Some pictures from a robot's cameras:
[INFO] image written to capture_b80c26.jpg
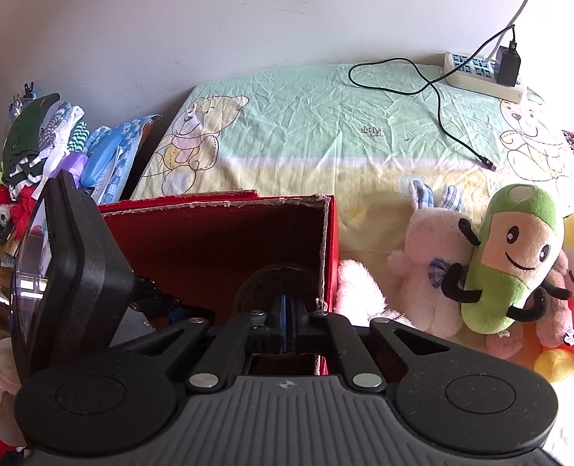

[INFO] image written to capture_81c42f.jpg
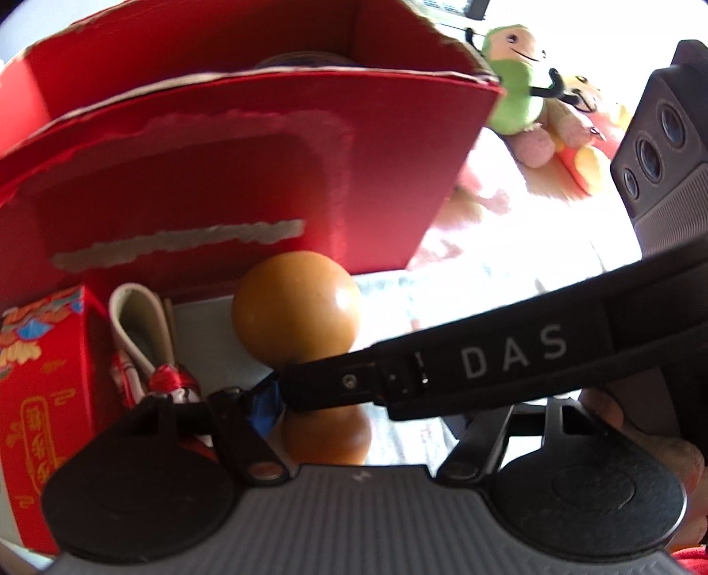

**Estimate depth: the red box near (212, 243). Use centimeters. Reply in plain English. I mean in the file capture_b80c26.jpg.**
Roughly 22.4 centimeters from the viewpoint.

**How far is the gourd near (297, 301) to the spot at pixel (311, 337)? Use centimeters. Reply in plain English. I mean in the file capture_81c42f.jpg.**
The distance is about 1.5 centimeters.

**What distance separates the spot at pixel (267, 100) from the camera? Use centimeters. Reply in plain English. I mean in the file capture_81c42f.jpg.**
It's roughly 8.6 centimeters from the lens.

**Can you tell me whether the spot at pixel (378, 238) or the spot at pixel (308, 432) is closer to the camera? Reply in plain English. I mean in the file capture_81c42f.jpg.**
Pretty sure it's the spot at pixel (308, 432).

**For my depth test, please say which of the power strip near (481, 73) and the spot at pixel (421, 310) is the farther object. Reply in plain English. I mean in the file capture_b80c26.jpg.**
I think the power strip near (481, 73).

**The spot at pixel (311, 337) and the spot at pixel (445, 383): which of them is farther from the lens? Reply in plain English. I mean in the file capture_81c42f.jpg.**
The spot at pixel (311, 337) is further away.

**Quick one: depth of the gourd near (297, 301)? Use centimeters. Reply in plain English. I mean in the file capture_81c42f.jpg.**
Depth: 12.1 centimeters.

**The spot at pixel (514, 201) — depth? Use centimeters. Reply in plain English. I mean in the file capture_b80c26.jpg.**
Maybe 14.3 centimeters.

